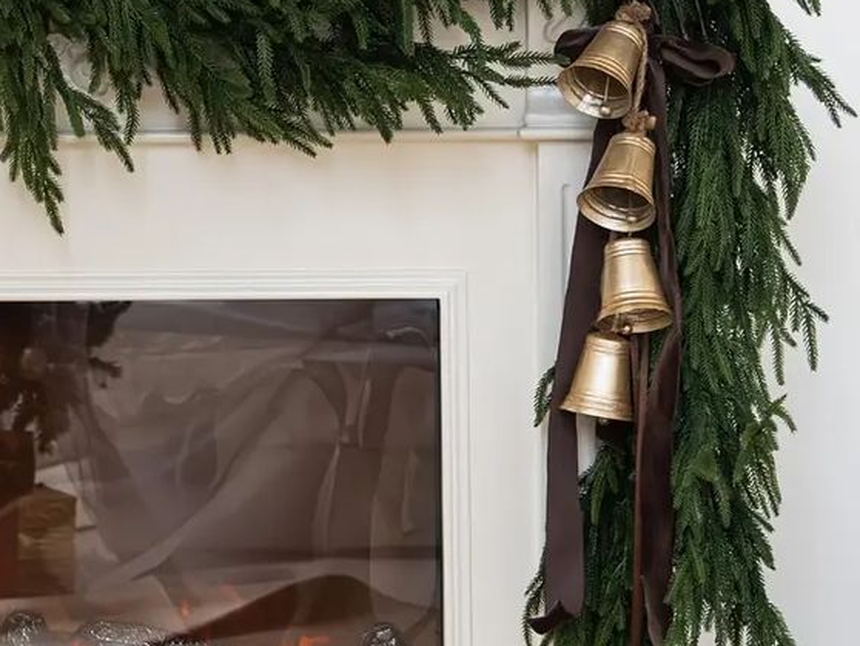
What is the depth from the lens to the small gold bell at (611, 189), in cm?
238.4
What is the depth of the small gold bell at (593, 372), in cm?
239.9
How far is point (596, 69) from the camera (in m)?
2.384
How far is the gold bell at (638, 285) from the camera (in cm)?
238.4
